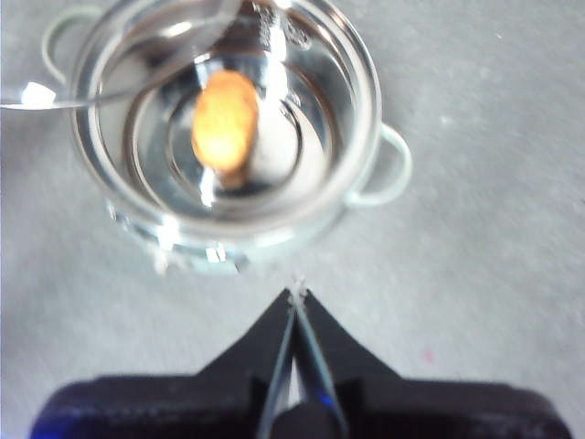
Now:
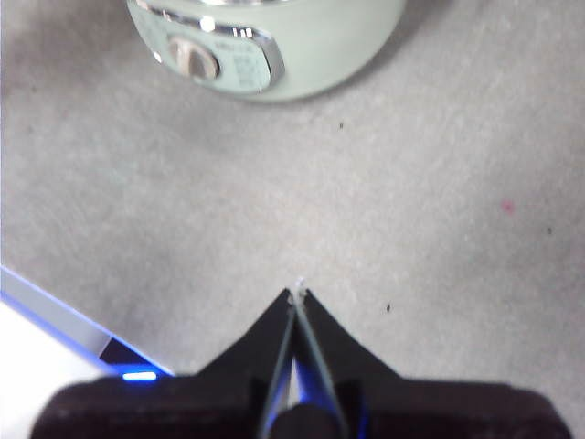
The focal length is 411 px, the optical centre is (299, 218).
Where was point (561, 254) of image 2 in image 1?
hidden
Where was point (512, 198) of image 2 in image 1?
[434, 350]
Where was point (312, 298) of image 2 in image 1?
on the gripper
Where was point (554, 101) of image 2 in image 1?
[469, 262]
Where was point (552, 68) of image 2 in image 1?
[469, 232]
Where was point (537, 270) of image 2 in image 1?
hidden
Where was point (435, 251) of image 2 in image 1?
hidden
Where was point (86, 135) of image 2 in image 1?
[49, 284]
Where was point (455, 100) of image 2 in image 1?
[391, 259]
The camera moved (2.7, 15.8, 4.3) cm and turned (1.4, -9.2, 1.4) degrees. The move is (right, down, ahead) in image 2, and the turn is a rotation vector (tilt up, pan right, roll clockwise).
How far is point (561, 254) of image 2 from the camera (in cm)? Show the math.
Match in image 1: hidden, so can't triangulate
Depth by eye ≈ 33.8 cm
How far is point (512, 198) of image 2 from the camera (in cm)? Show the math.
Match in image 1: (434, 350)
Lens distortion: small
Without the rotation = (434, 350) rotated by (-1.4, 9.2, -1.4) degrees = (517, 367)
Disparity in y = 367 - 198 = 169 px
Pixels from centre = 367 - 218 = 149 px
Depth = (focal length · move down - pixels from centre · move ahead) / disparity = (411 · 15.8 - 149 · 4.3) / 169 = (6493.8 - 640.7) / 169 = 5853.1 / 169 = 34.6 cm
